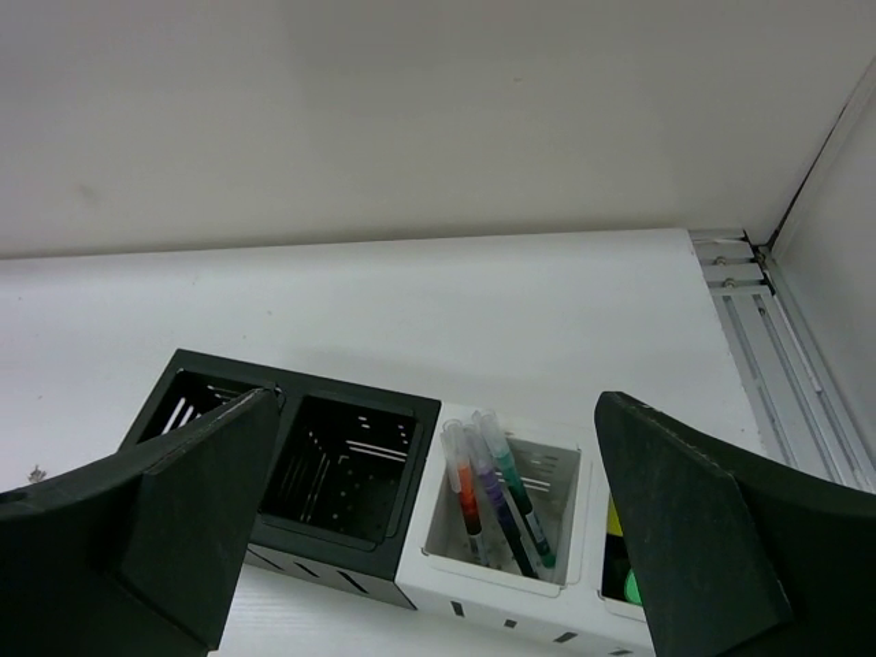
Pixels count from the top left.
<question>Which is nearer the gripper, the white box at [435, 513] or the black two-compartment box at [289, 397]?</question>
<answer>white box</answer>
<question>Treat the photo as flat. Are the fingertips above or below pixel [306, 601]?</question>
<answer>above</answer>
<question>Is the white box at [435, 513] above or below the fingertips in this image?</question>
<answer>below</answer>
